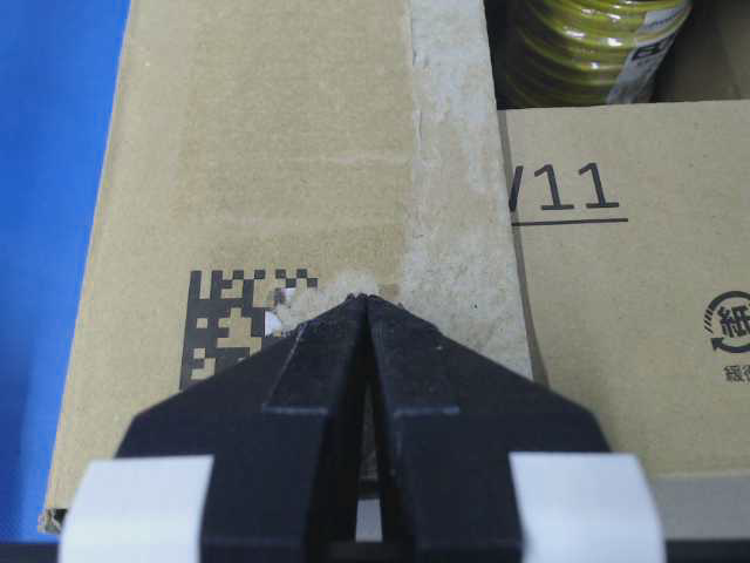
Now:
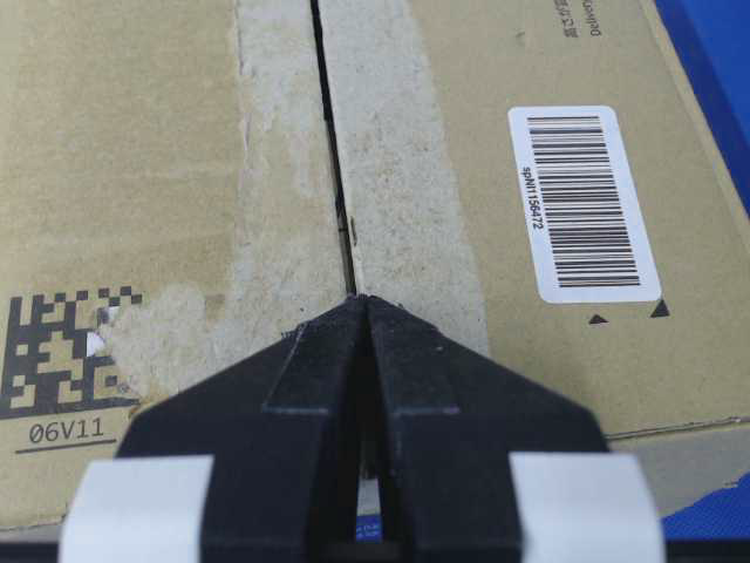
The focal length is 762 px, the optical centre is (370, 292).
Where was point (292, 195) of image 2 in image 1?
[465, 189]
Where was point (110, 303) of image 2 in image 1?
[287, 284]
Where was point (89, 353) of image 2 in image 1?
[267, 332]
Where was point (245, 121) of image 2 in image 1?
[418, 111]
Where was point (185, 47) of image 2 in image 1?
[358, 33]
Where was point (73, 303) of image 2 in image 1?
[251, 281]
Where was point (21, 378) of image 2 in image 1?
[201, 351]
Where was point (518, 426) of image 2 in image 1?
on the gripper
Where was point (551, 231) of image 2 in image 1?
moved
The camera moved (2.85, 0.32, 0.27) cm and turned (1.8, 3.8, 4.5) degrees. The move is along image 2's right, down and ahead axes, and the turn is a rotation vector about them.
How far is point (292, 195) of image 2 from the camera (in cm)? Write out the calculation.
Same point in image 1: (465, 189)
Lens distortion: small
Without the rotation = (465, 189) rotated by (-1.8, -3.8, -4.5) degrees = (406, 209)
Parallax in x = 406 − 292 = 114 px
Pixels from centre = 406 − 370 = 36 px
Depth = (focal length × move right − pixels from centre × move ahead) ÷ parallax = (762 × 2.85 − 36 × 0.27) ÷ 114 = (2171.7 − 9.72) ÷ 114 = 2161.98 ÷ 114 = 19.0 cm
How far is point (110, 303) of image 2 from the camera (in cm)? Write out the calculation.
Same point in image 1: (287, 284)
Lens distortion: small
Without the rotation = (287, 284) rotated by (-1.8, -3.8, -4.5) degrees = (236, 317)
Parallax in x = 236 − 110 = 126 px
Pixels from centre = 236 − 370 = -134 px
Depth = (focal length × move right − pixels from centre × move ahead) ÷ parallax = (762 × 2.85 − (-134) × 0.27) ÷ 126 = (2171.7 − (-36.18)) ÷ 126 = 2207.88 ÷ 126 = 17.5 cm
